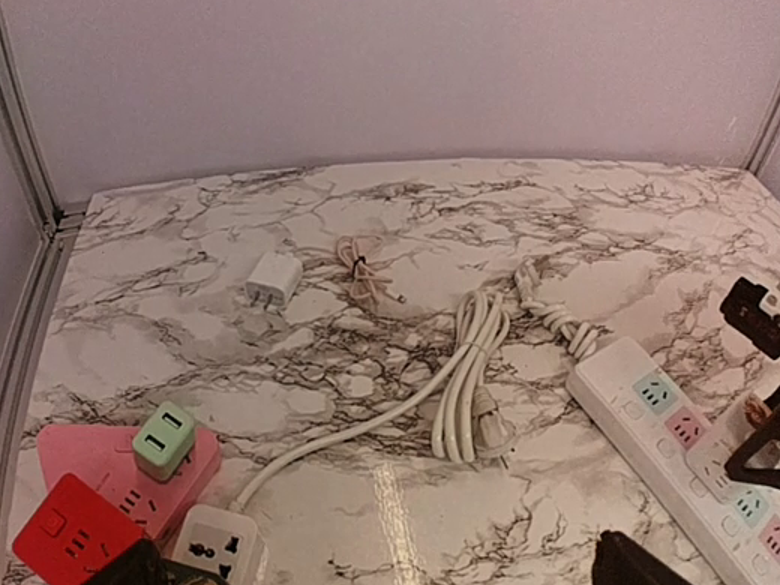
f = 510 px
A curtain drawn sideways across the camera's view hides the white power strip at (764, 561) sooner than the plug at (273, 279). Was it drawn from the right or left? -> right
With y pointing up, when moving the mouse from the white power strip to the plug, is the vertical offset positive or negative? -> positive
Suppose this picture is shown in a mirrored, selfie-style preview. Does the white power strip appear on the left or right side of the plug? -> left
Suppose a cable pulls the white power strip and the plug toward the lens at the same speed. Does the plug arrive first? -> no
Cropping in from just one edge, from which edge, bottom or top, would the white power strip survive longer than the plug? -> top
